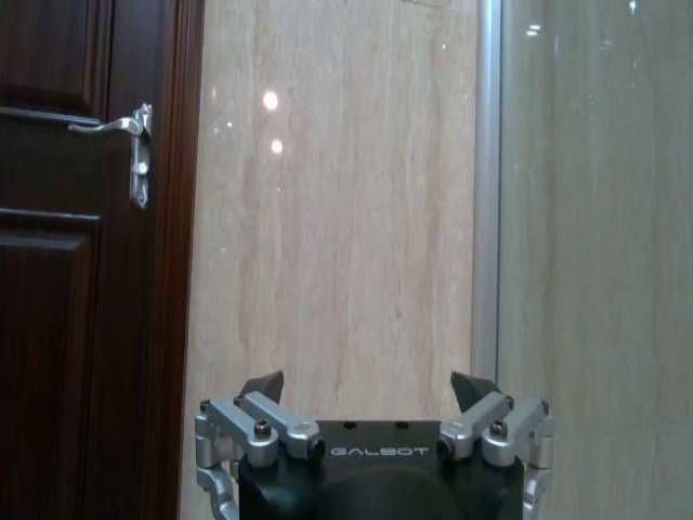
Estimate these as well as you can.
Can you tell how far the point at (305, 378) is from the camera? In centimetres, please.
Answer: 59.3 centimetres.
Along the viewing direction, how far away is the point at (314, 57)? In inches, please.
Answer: 24.4 inches.
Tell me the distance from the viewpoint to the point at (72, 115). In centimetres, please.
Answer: 63.5 centimetres.
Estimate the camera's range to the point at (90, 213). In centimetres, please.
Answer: 63.4 centimetres.
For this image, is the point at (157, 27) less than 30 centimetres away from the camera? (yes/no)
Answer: No.
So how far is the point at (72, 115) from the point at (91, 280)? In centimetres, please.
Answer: 22.7 centimetres.
